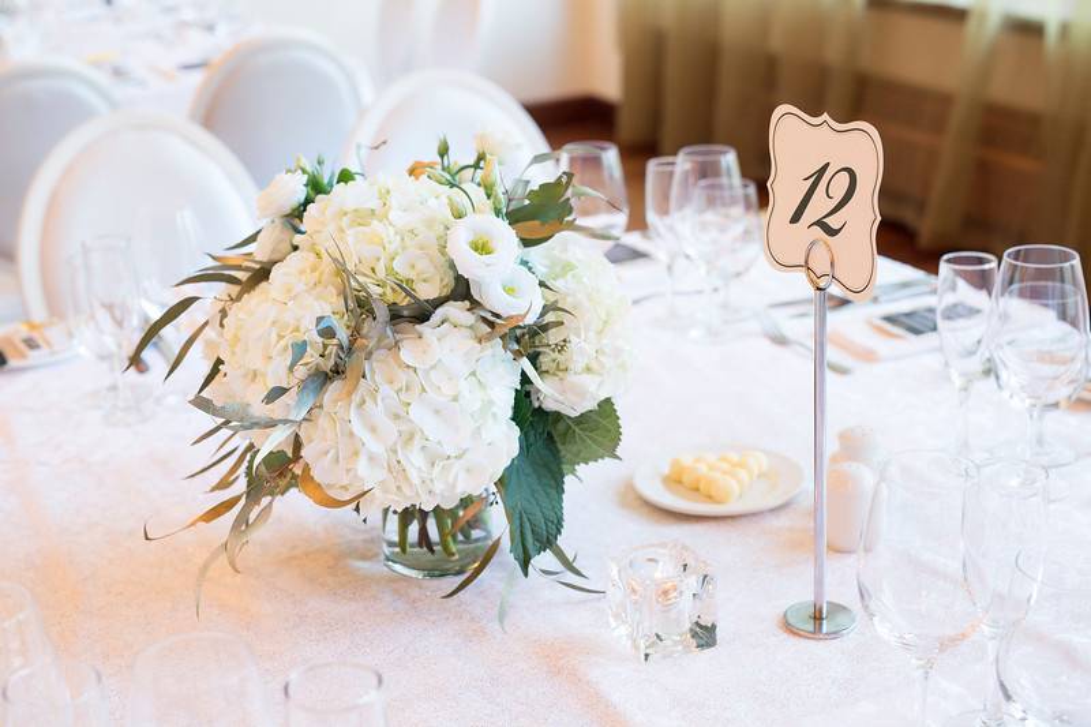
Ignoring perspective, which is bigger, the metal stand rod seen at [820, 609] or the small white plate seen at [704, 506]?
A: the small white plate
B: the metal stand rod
B

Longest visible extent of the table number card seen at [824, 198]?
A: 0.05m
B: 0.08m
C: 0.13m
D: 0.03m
C

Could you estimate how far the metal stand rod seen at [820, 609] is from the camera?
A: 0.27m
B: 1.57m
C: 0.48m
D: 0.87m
B

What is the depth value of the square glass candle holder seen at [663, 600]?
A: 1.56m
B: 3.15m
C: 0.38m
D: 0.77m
A

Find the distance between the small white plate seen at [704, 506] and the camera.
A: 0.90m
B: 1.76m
B

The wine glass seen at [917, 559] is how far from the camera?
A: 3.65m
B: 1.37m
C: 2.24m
B

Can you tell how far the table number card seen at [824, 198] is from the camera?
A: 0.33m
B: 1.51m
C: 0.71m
B

